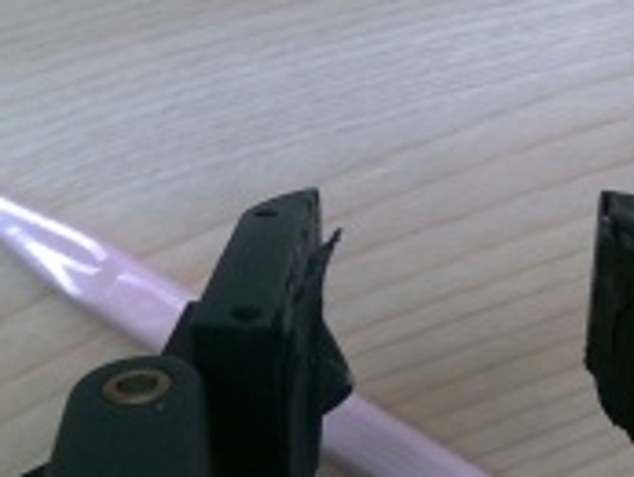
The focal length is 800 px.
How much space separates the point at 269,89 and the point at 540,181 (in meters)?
0.06

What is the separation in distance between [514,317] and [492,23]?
60 millimetres

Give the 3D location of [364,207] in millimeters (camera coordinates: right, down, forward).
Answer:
(10, -6, 156)

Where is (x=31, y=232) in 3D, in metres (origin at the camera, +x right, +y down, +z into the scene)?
(-0.051, -0.001, 0.149)

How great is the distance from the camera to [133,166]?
153mm

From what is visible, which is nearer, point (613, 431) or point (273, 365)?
point (273, 365)

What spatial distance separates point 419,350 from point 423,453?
0.02 metres

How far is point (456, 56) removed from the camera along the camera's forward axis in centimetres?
16.1

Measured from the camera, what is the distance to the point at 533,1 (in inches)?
6.42

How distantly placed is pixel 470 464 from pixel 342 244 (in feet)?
0.16

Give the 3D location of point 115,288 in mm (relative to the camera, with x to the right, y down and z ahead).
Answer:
(-36, 9, 149)

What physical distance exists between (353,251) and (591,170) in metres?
0.05

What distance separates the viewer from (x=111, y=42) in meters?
0.15

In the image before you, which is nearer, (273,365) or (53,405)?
(273,365)

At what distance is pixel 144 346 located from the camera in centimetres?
15.1

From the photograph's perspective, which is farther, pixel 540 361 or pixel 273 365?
pixel 540 361

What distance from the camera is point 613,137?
0.16m

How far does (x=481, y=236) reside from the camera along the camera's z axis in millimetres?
158

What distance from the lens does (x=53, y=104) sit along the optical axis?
0.15 metres

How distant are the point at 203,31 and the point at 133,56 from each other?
0.01 metres

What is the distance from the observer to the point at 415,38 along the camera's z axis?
0.16 metres
